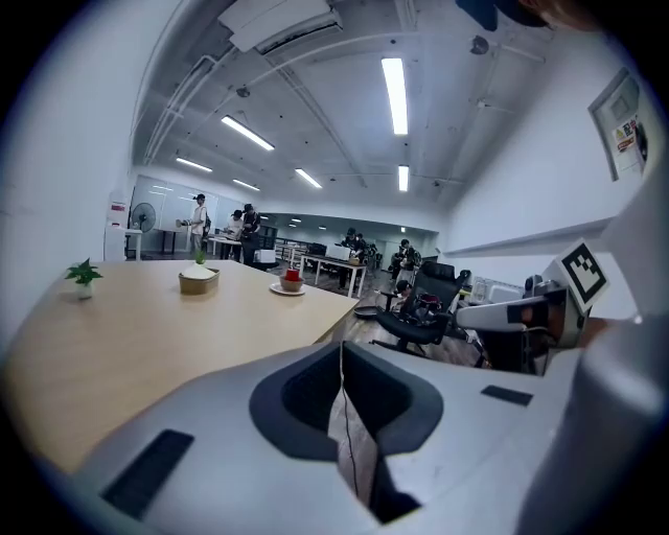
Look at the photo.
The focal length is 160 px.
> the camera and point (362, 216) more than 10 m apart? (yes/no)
no
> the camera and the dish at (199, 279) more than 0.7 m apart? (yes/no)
no
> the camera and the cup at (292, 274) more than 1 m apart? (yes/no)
no
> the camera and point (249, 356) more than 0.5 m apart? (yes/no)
no
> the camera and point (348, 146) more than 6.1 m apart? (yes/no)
no
